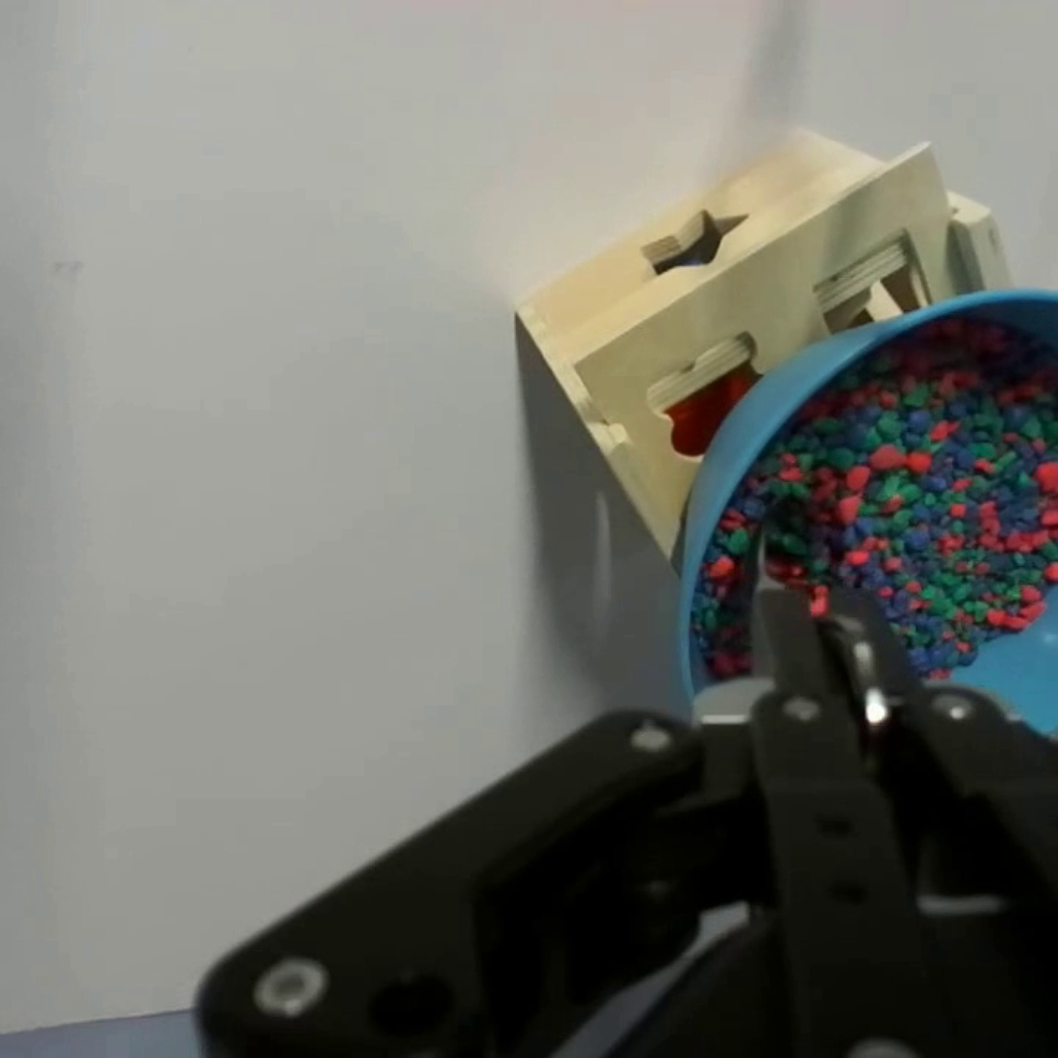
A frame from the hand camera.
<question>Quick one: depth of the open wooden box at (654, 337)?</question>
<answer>roughly 13.1 in</answer>
